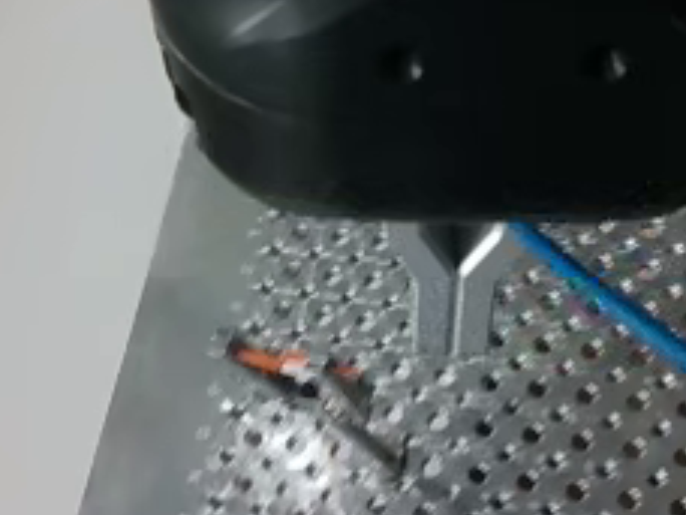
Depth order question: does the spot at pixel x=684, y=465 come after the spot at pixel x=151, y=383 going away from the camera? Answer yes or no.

no

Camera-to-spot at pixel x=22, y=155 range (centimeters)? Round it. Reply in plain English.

It's roughly 51 centimetres from the lens.

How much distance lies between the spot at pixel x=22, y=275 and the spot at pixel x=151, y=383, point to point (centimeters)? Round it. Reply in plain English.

Estimated: 11 centimetres.

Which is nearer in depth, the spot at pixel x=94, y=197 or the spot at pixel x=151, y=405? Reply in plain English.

The spot at pixel x=151, y=405 is nearer.

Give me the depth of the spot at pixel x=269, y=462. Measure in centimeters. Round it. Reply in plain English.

Depth: 40 centimetres.

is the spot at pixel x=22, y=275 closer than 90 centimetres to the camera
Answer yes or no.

yes

